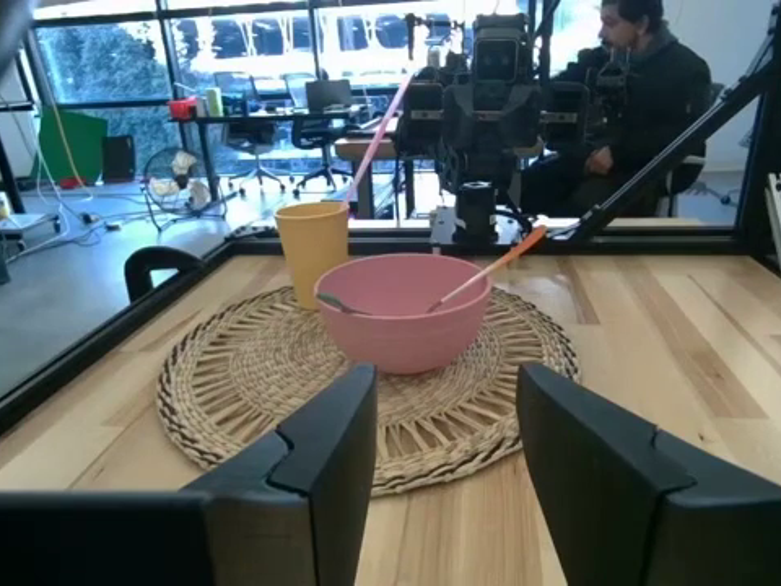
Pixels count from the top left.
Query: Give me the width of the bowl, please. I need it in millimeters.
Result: 130 mm
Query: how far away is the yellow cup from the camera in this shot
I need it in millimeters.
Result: 532 mm
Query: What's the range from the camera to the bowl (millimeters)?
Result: 520 mm
